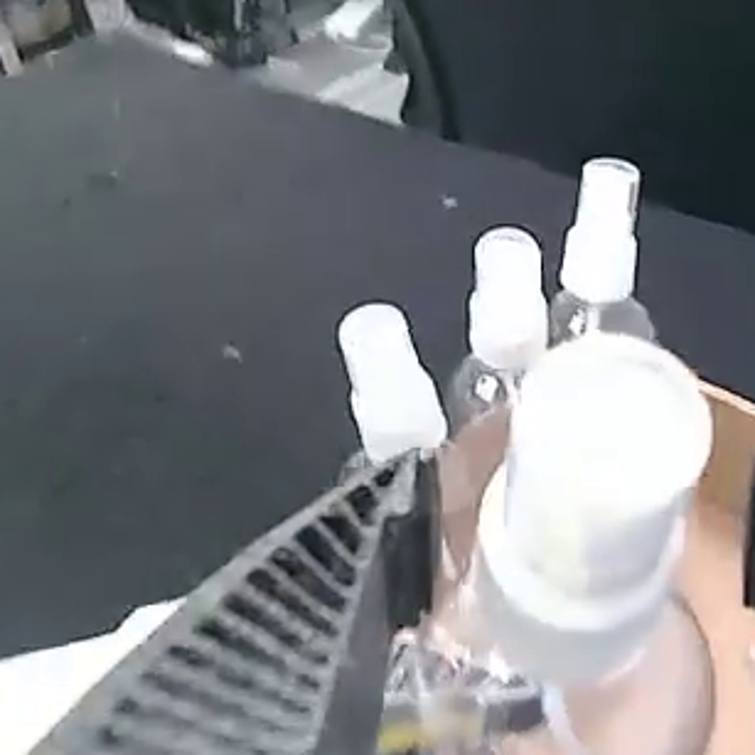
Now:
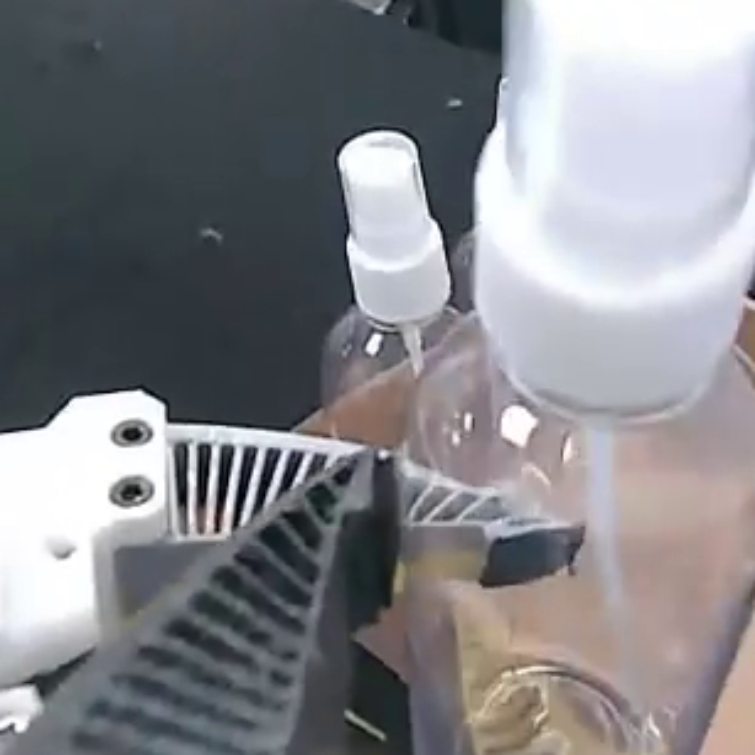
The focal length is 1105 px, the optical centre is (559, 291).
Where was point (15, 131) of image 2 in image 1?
[46, 270]
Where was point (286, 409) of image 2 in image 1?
hidden
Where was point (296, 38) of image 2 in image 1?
[298, 153]
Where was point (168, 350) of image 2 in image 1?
[202, 476]
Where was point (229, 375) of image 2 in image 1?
[260, 495]
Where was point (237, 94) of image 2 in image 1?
[247, 215]
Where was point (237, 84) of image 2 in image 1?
[246, 205]
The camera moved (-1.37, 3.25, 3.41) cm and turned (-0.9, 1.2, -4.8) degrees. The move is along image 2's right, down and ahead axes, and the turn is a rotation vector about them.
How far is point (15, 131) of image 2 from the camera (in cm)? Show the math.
In image 1: (46, 270)
Lens distortion: small
Without the rotation = (46, 270) rotated by (0.9, -1.2, 4.8) degrees = (22, 208)
Disparity in y = 208 - 131 = 77 px
Pixels from centre = 208 - 291 = -83 px
Depth = (focal length * move down - pixels from centre * move ahead) / disparity = (1105 * 3.25 - (-83) * 3.41) / 77 = (3591.25 - (-283.03)) / 77 = 3874.28 / 77 = 50.3 cm
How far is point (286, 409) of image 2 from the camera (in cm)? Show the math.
In image 1: hidden, so can't triangulate
Depth by eye ≈ 38.7 cm
